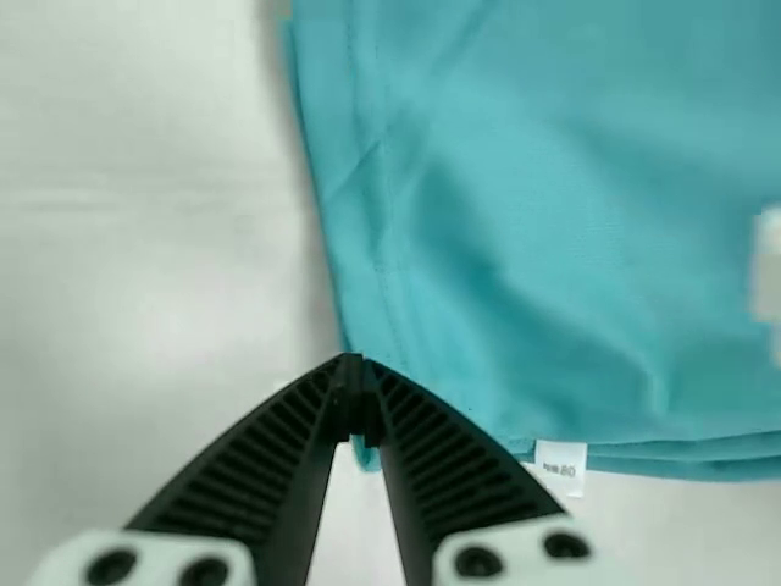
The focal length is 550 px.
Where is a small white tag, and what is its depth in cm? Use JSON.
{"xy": [559, 466], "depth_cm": 17.5}
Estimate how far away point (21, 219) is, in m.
0.159
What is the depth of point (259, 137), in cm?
15.0
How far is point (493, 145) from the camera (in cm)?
15.0
